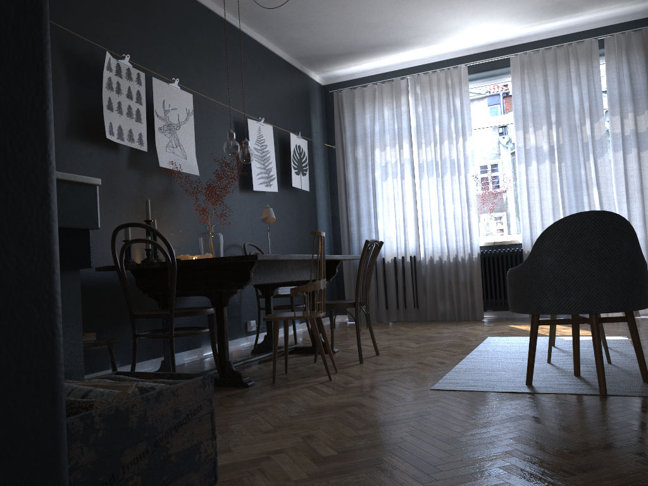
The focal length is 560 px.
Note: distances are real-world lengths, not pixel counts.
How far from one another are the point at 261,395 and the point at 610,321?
69.0 inches

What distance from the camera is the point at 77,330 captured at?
6.02ft

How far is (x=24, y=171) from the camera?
1068 millimetres

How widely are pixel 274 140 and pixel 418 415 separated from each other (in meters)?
4.00

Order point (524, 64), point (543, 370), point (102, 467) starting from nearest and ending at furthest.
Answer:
point (102, 467) → point (543, 370) → point (524, 64)

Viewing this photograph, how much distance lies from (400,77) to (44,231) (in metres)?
5.83

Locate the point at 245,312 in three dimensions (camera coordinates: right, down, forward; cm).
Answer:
(-71, 55, 504)

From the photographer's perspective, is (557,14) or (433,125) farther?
(433,125)

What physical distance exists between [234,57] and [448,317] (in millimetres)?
3464

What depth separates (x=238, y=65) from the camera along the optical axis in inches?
206

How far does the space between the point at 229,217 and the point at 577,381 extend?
10.3 ft

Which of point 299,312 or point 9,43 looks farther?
point 299,312

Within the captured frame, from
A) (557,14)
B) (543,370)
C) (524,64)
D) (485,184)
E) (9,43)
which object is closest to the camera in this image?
(9,43)

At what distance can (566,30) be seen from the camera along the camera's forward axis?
5.86m

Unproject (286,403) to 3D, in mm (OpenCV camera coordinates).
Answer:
(-176, 719, 2663)

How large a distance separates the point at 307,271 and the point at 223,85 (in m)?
2.05

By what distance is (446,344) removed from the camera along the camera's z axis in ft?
14.2

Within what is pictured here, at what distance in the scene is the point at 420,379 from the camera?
3045 mm

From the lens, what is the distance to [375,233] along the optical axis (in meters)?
6.52

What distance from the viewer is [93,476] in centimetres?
126

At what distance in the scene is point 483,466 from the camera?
168 centimetres

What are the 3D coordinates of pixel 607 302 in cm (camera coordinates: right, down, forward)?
(125, 22, 248)
